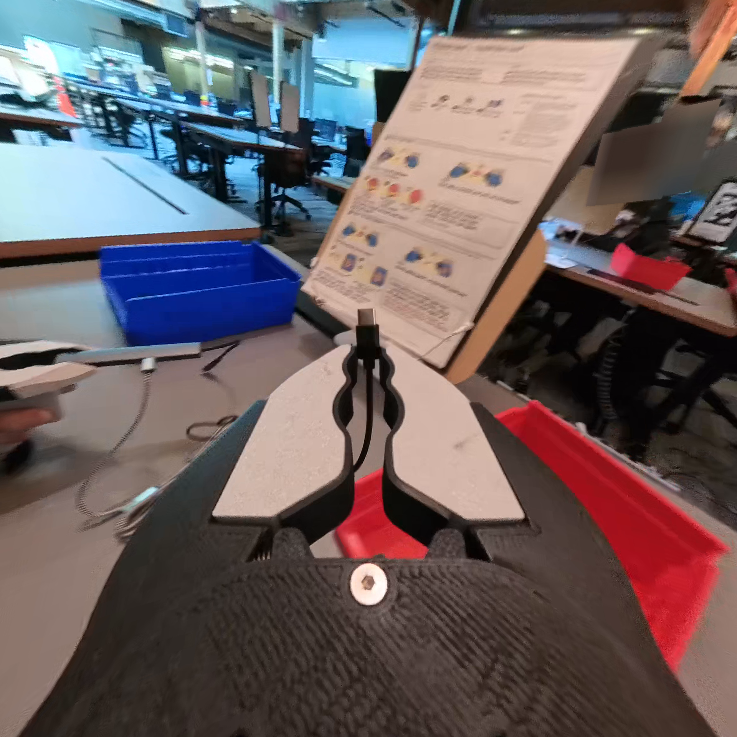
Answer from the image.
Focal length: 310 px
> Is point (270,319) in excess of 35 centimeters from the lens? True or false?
true
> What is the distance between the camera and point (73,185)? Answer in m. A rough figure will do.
Roughly 0.97 meters.
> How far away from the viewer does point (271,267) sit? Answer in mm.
Estimated at 667 millimeters.
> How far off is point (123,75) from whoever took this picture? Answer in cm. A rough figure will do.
Maybe 471 centimeters.
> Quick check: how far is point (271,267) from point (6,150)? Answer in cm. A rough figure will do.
142 centimeters or so.
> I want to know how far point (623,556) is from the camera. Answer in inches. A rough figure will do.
It's 14 inches away.
